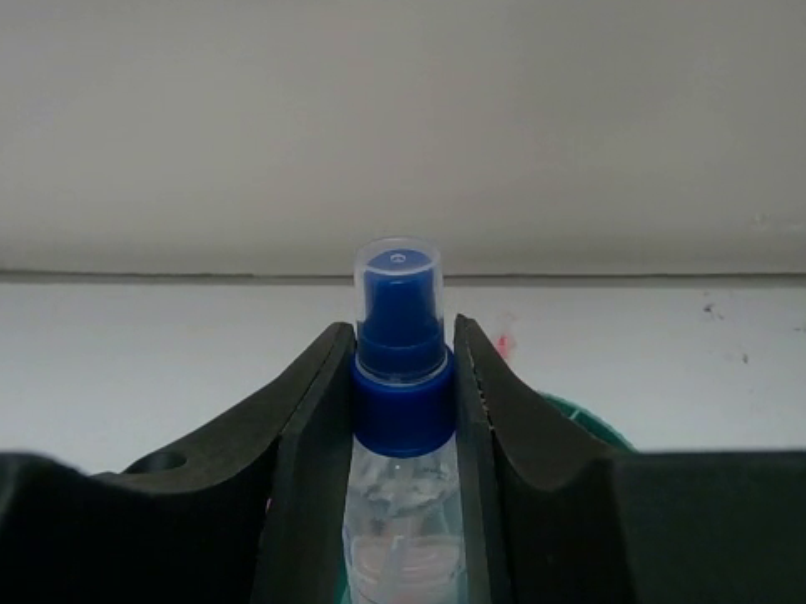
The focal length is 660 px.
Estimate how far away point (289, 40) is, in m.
0.43
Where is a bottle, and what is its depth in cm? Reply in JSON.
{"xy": [403, 529], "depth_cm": 15.1}
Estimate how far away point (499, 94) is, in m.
0.42
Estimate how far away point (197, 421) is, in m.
0.44
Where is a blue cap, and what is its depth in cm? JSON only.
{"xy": [403, 366], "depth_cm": 12.9}
